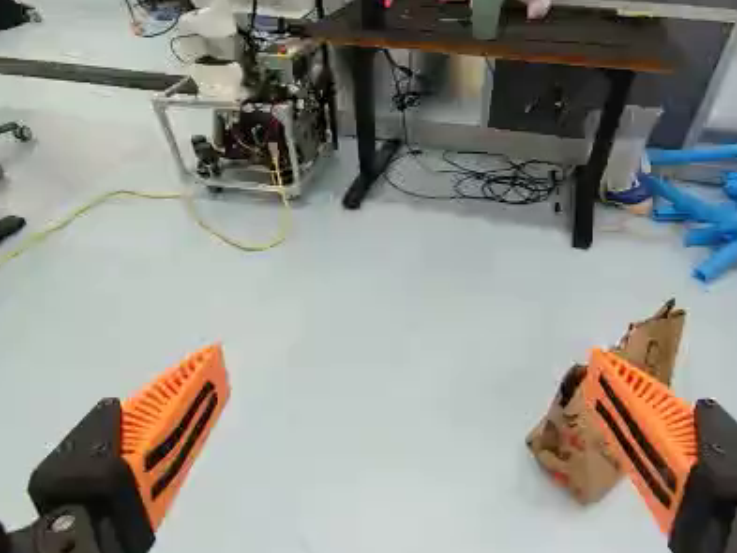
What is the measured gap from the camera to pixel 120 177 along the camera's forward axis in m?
2.063

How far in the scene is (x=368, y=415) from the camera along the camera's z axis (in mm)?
1115

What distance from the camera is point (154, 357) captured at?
51.17 inches

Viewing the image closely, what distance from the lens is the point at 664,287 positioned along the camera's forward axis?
1.351 meters

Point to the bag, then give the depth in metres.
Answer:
(655, 342), 0.867 metres

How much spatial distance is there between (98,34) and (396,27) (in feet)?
11.731

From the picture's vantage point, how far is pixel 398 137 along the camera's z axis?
216.3cm

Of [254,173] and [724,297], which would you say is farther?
[254,173]

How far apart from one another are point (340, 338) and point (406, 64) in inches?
49.42

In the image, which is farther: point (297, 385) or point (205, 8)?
point (205, 8)

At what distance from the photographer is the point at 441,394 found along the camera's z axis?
1.140 metres

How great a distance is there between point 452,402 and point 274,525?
0.480 metres

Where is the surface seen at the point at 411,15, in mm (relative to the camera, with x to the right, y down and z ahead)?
(147, -878, 1471)

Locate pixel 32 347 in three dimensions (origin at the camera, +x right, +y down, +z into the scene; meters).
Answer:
(-0.953, 0.202, 1.362)

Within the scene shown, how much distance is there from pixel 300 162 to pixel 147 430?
1728 mm

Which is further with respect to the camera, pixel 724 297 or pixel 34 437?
pixel 724 297

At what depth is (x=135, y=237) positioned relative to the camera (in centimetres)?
173.0

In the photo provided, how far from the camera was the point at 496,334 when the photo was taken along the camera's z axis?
126.9cm
